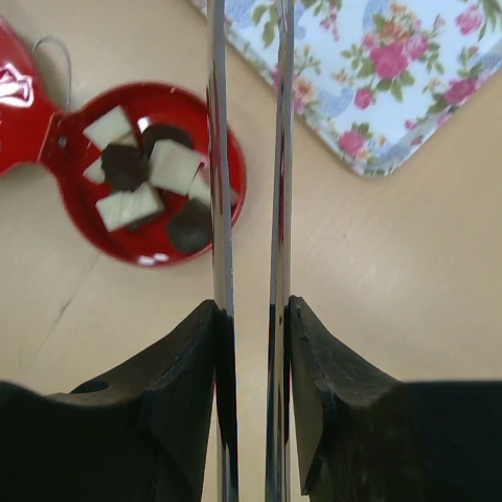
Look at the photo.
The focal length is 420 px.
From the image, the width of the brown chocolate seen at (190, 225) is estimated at 3.0 cm.
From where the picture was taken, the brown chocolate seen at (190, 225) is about 24.5 cm away.
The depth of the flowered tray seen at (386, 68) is 27.6 cm.
